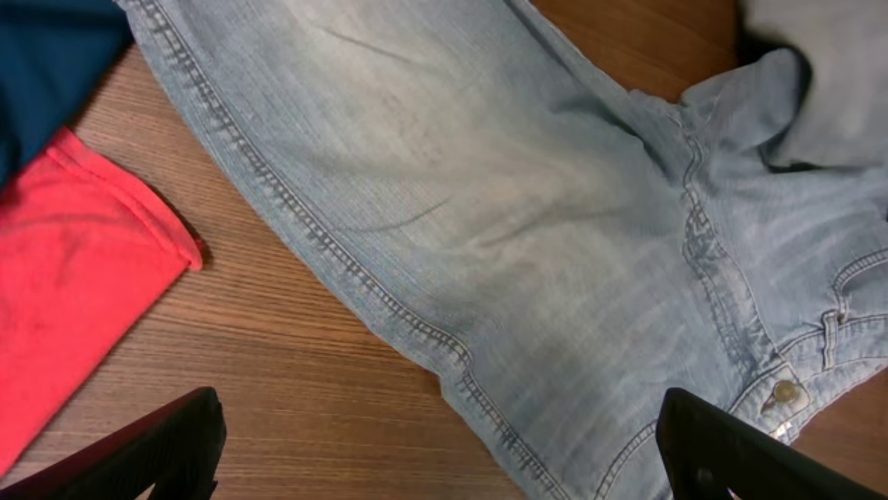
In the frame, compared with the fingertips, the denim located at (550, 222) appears higher.
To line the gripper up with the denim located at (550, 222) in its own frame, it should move 70 millimeters right and 43 millimeters down.
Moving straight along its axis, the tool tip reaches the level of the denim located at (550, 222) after 208 millimeters.
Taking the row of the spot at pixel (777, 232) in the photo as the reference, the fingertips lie below it.
